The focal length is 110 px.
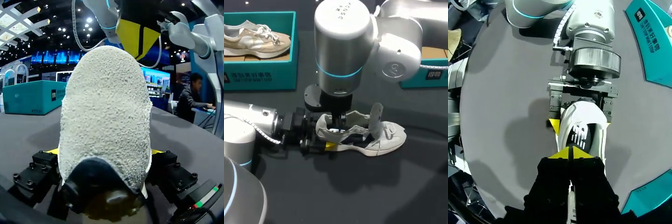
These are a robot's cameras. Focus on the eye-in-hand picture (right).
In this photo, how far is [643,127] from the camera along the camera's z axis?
24.9cm

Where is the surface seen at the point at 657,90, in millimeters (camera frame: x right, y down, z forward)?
(340, -74, 249)

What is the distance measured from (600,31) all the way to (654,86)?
28.7cm

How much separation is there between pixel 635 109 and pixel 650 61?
0.541ft

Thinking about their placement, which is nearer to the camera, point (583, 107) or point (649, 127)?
point (583, 107)

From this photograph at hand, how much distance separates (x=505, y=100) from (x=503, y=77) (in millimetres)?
64

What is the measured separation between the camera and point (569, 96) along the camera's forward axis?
24.7 centimetres

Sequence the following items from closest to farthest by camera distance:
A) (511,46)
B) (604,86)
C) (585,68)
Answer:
(585,68) → (604,86) → (511,46)

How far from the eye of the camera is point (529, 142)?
246 millimetres

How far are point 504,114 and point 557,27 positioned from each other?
0.29 meters

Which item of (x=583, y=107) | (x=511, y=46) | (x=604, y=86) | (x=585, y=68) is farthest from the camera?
(x=511, y=46)

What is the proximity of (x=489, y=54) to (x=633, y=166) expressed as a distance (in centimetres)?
58.0

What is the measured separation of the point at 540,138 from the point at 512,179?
16.7 centimetres

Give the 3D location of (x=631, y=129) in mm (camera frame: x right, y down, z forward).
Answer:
(199, 53, 249)

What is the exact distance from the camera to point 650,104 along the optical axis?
9.80 inches

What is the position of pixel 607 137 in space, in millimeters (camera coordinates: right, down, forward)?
(120, 68, 248)

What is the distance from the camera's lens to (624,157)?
0.25 meters

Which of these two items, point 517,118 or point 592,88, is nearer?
point 592,88

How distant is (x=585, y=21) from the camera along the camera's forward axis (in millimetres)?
123

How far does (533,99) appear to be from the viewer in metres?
0.25

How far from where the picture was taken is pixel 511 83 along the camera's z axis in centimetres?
24.5

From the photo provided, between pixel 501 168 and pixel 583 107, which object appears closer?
pixel 583 107

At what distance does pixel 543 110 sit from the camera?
24.6 cm
